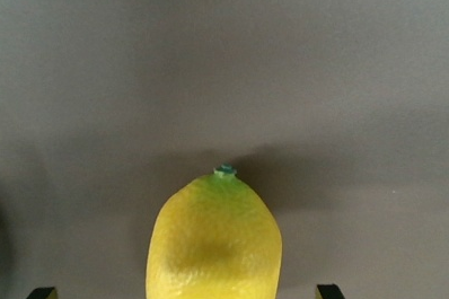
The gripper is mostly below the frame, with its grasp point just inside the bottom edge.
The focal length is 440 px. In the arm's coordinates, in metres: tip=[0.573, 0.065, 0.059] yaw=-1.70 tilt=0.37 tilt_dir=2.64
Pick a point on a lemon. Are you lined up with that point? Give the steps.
Lemon: pixel (216, 246)
Where the gripper would land: (194, 266)
Gap right in the image ≈ 0.008 m
Gap up in the image ≈ 0.006 m
Image right, in the arm's axes = (cos(yaw), sin(yaw)) = (cos(-1.70), sin(-1.70)) = (-0.129, -0.992)
Image up, in the arm's axes = (-sin(yaw), cos(yaw)) = (0.992, -0.129)
Move = gap right × image right + gap up × image up = 0.008 × (-0.129, -0.992) + 0.006 × (0.992, -0.129) = (0.005, -0.009) m
Target = tip + move = (0.573, 0.065) + (0.005, -0.009) = (0.578, 0.056) m
Distance to move = √(0.005² + (-0.009)²) = 0.010 m
Lined up (within 0.02 m)? 0.010 < 0.02, so yes
